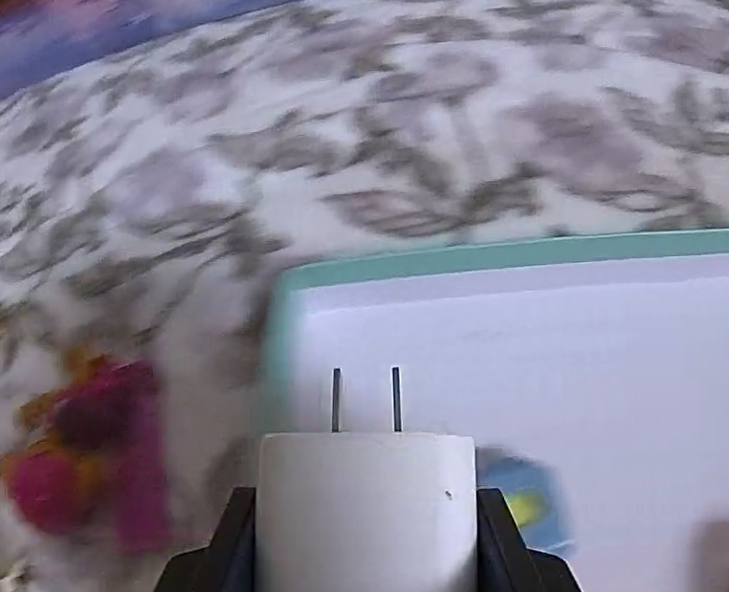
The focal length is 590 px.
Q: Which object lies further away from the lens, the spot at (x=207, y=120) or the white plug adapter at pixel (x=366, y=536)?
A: the spot at (x=207, y=120)
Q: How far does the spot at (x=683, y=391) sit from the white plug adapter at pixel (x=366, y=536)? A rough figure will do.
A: about 6 inches
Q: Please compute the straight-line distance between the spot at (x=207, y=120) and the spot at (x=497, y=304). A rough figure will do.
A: about 8 inches
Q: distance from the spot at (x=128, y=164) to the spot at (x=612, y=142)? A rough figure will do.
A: about 10 inches
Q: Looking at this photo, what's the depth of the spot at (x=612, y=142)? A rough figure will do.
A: about 10 inches
